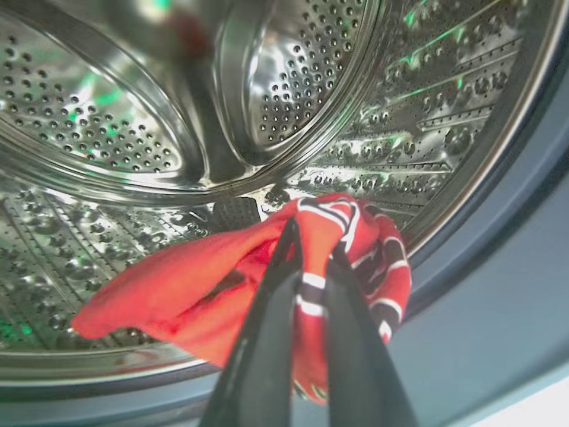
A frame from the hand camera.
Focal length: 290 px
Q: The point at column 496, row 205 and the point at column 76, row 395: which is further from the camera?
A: The point at column 76, row 395.
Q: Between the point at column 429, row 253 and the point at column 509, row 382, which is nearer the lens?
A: The point at column 509, row 382.
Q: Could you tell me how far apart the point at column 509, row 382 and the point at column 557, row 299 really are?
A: 1.9 inches.
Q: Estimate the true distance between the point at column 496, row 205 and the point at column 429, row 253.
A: 2.1 inches.
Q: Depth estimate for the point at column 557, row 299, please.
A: 4.5 inches.
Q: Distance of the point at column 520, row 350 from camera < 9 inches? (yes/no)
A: Yes.
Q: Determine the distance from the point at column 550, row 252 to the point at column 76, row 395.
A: 10.3 inches.
